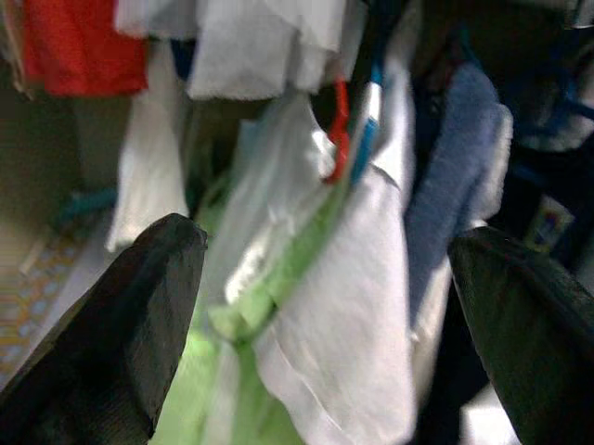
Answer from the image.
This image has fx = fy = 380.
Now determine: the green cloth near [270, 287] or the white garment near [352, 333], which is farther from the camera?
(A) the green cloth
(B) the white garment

A

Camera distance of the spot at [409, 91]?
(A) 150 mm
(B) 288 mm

B

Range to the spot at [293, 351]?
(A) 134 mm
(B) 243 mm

B

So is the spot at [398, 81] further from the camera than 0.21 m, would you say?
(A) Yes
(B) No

A

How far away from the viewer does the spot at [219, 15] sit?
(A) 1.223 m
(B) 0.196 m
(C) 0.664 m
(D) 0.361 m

B

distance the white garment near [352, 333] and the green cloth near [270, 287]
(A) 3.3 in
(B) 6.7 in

A

